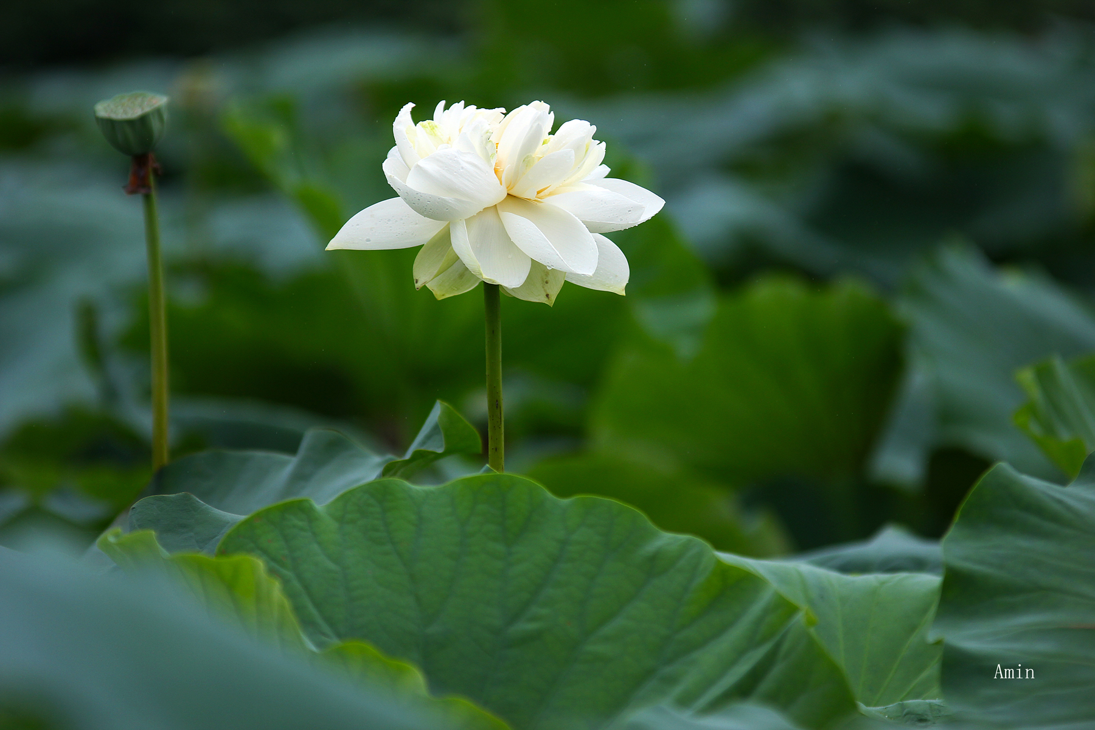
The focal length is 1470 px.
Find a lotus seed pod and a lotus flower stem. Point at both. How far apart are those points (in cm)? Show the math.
Lotus seed pod: pixel (132, 120), depth: about 96.5 cm
Lotus flower stem: pixel (156, 324), depth: about 103.1 cm
Gap in the image plane: about 13.2 cm
Depth gap = 103.1 - 96.5 = 6.6 cm
Total distance = sqrt(gap in the image plane^2 + depth gap^2) = sqrt(13.2^2 + 6.6^2) = 14.8 cm
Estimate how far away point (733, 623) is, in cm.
92.2
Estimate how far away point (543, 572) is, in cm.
92.7
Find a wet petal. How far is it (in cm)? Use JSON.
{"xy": [385, 228], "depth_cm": 92.1}
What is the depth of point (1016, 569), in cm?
98.0
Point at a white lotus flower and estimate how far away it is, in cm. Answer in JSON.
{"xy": [502, 204], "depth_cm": 91.3}
